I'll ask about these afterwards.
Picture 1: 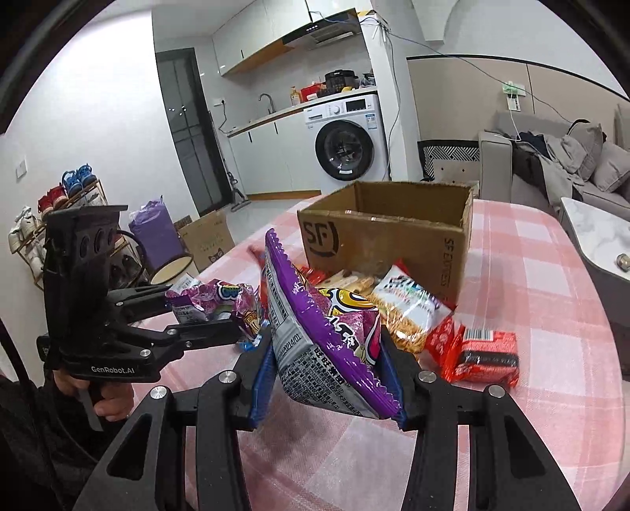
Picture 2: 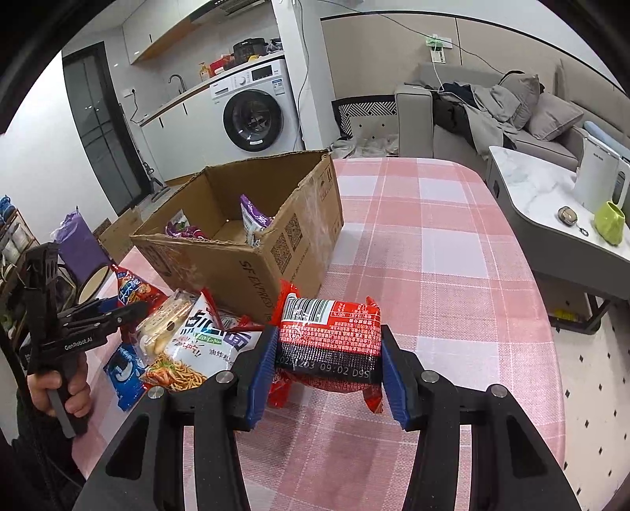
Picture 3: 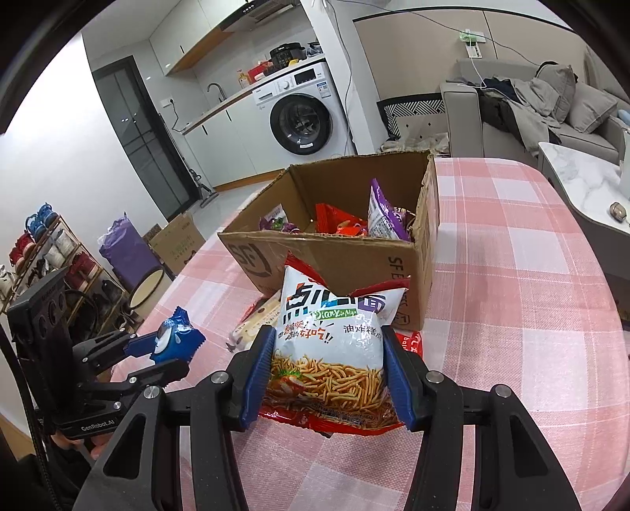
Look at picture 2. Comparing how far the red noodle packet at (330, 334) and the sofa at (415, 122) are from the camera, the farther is the sofa.
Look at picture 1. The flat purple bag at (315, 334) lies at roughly eight centimetres from the camera.
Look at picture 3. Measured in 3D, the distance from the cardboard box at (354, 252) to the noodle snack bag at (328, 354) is eight centimetres.
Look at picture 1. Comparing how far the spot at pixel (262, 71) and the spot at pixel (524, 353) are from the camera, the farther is the spot at pixel (262, 71).
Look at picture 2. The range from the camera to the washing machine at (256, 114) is one hundred sixty centimetres.
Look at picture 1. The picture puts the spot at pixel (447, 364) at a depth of twenty centimetres.
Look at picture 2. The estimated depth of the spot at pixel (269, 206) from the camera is thirty-four centimetres.
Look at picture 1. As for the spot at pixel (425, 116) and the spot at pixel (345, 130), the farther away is the spot at pixel (425, 116).
